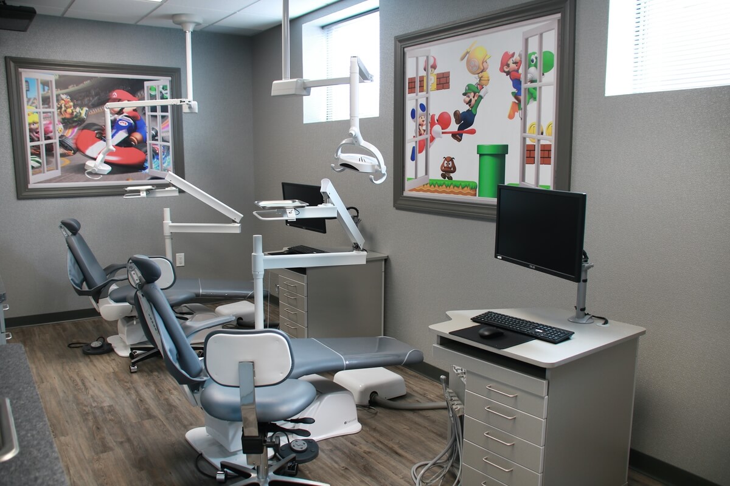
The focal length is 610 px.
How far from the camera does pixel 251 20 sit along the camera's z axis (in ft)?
16.2

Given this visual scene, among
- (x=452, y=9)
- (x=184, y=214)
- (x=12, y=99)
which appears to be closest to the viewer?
(x=452, y=9)

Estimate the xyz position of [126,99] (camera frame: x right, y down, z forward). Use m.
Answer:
(-2.02, -1.21, 5.14)

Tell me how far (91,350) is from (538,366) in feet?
10.9

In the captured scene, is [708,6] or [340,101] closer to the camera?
[708,6]

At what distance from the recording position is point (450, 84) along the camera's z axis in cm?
350

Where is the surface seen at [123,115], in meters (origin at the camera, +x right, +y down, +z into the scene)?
(-2.05, -1.09, 5.16)

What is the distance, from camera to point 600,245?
2713mm

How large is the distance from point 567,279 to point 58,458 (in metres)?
1.84

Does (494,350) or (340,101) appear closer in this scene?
(494,350)

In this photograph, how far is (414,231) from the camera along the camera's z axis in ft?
12.6

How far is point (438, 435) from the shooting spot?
3.04 m

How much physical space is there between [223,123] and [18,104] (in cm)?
167

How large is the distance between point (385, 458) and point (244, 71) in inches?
161

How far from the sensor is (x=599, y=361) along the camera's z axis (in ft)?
7.38

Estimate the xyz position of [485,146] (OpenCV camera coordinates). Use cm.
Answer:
(65, -52, 329)

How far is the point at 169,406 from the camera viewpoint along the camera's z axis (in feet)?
11.2

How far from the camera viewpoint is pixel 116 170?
5230 millimetres

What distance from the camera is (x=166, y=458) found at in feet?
9.27

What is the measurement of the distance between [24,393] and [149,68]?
458 centimetres

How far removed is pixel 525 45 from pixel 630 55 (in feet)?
1.76

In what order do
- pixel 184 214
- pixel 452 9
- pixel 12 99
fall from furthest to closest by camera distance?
1. pixel 184 214
2. pixel 12 99
3. pixel 452 9

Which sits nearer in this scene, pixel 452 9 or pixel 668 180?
pixel 668 180
